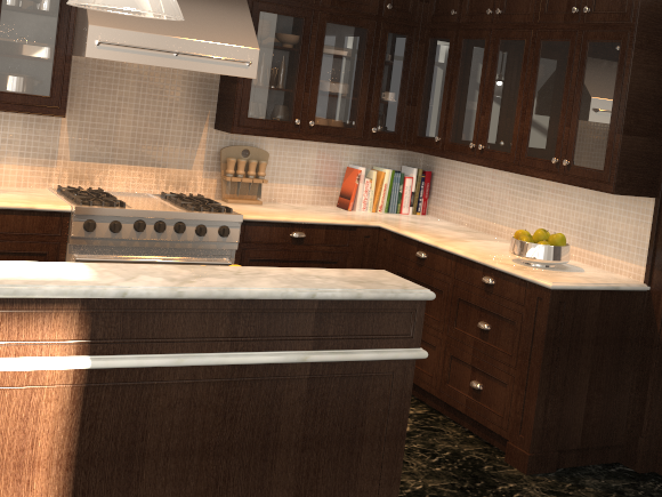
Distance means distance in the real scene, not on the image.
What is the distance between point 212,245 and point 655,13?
8.70 ft

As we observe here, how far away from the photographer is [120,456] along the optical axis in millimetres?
2804

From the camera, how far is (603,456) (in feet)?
16.4

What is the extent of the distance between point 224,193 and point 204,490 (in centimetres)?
347

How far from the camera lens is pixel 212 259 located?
569 centimetres

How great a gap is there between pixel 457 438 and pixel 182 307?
2725 mm

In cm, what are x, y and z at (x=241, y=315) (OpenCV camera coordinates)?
(-25, 18, 288)

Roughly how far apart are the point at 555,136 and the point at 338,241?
1531 mm

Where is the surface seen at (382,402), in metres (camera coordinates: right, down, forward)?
(0.16, 0.47, 3.14)

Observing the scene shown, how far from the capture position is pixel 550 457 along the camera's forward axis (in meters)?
4.80

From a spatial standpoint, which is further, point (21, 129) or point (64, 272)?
point (21, 129)

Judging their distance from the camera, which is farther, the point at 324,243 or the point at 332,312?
the point at 324,243

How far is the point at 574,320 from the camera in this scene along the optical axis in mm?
4741

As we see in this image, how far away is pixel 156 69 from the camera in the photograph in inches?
235

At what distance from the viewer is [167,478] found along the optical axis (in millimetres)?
2876

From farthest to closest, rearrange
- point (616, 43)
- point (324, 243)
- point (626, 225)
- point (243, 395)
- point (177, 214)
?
point (324, 243), point (177, 214), point (626, 225), point (616, 43), point (243, 395)

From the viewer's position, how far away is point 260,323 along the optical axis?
291 centimetres

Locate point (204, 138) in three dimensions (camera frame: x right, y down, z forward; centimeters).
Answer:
(-76, -67, 618)

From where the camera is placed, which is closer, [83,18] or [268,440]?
[268,440]

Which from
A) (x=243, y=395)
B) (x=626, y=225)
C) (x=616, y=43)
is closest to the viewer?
(x=243, y=395)

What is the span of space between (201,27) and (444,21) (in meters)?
1.55

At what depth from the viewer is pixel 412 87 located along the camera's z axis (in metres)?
6.39

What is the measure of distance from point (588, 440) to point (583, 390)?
0.86 ft
